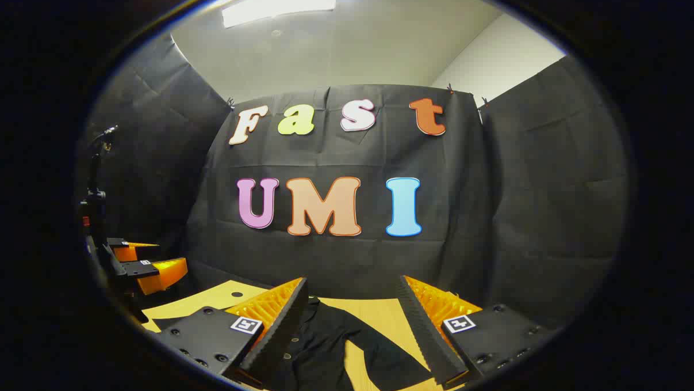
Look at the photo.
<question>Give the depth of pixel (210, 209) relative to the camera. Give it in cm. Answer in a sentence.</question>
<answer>In camera coordinates, pixel (210, 209) has a depth of 95.5 cm.</answer>
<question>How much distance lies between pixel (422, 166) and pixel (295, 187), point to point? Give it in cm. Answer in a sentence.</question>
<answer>The distance separating pixel (422, 166) and pixel (295, 187) is roughly 61.0 cm.</answer>
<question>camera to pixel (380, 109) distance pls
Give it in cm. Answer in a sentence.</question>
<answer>In camera coordinates, pixel (380, 109) has a depth of 91.6 cm.</answer>
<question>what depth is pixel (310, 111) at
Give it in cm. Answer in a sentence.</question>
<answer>Along the camera's viewing axis, pixel (310, 111) is 100.1 cm out.</answer>
